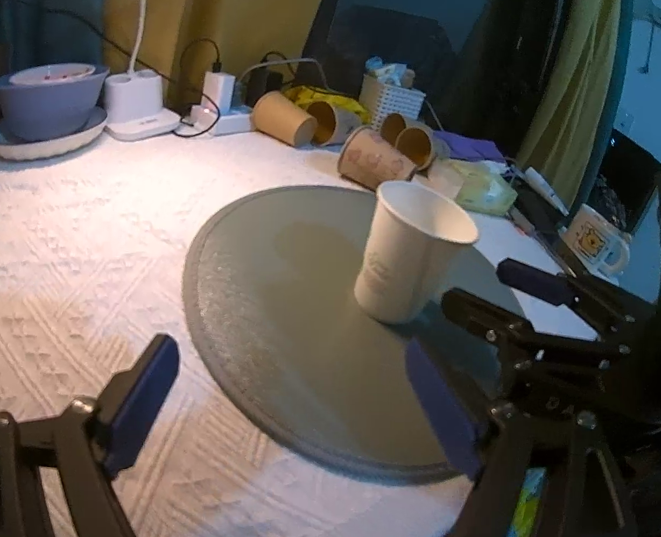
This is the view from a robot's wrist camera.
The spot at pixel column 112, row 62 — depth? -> 12.5 in
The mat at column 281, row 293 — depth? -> 8.9 in
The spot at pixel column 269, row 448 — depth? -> 5.7 in
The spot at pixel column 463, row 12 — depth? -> 29.2 in
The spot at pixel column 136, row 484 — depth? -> 4.1 in
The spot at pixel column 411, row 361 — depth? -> 4.5 in
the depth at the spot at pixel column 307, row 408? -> 6.6 in
